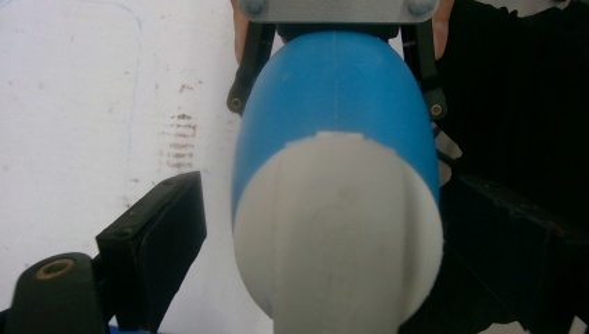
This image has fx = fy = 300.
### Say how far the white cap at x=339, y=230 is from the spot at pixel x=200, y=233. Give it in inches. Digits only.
2.4

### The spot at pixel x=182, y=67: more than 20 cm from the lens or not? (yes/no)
yes

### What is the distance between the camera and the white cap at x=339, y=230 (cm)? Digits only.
5.9

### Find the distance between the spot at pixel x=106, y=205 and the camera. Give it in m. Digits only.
0.356

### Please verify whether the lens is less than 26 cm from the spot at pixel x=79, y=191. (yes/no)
no

